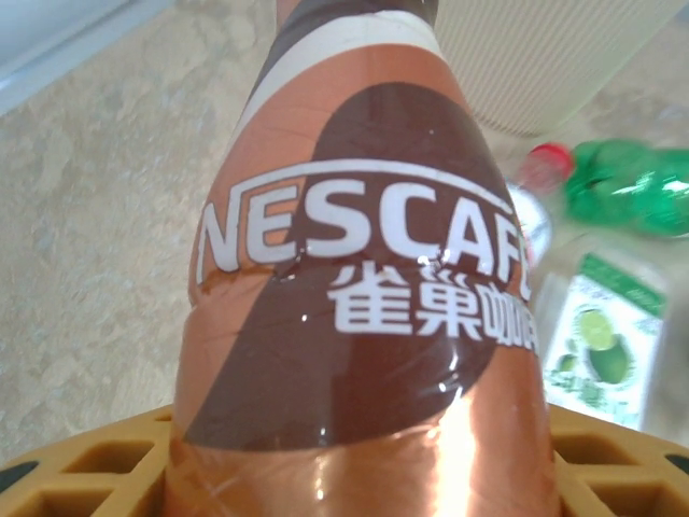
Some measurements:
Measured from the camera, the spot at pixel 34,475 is 6.1 centimeters away.
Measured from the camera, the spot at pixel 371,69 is 6.1 centimeters away.
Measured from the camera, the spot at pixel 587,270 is 24.3 centimeters away.
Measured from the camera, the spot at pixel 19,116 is 28.3 centimeters away.
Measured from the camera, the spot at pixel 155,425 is 7.5 centimeters away.
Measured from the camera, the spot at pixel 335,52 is 6.3 centimeters away.
